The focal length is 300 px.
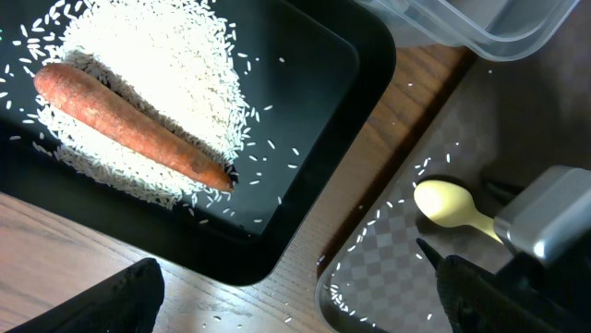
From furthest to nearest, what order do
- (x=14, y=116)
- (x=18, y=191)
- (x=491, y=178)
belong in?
(x=491, y=178) > (x=14, y=116) > (x=18, y=191)

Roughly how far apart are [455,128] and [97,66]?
249mm

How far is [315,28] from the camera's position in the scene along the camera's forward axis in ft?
0.634

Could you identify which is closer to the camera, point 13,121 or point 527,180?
point 13,121

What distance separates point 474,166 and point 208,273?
21.0 cm

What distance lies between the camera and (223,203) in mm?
224

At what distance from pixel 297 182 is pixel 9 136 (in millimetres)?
195

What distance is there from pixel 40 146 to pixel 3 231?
0.079m

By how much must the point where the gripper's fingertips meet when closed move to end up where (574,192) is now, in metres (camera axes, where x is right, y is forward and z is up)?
(0.107, 0.018, 0.024)

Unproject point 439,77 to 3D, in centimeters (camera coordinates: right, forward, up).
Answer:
(10.0, 21.2, 6.4)

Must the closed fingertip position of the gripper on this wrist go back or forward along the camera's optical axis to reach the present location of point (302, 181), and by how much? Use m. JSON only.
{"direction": "forward", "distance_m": 0.122}

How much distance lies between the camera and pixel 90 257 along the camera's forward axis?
0.766 ft

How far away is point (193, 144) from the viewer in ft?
0.683

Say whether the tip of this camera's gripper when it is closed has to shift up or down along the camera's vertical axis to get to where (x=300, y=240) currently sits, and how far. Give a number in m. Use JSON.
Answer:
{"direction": "down", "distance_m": 0.026}

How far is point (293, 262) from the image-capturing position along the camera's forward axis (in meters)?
0.248

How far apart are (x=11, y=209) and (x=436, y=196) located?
317 millimetres

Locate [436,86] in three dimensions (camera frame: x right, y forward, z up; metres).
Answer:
(0.099, 0.214, 0.058)

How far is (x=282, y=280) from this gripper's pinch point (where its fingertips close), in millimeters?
169

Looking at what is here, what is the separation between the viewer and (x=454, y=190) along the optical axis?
0.232 meters

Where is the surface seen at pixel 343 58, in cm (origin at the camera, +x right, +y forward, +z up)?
(3.0, 20.1, 7.2)

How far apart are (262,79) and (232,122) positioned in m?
0.036

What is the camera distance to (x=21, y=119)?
19.6cm

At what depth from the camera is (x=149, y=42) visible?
0.188 metres

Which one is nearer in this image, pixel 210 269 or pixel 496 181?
pixel 210 269

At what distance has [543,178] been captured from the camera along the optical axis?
0.419 feet

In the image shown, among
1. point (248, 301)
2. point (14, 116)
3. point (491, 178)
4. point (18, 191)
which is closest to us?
point (18, 191)

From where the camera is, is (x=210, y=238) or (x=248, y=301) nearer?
(x=210, y=238)
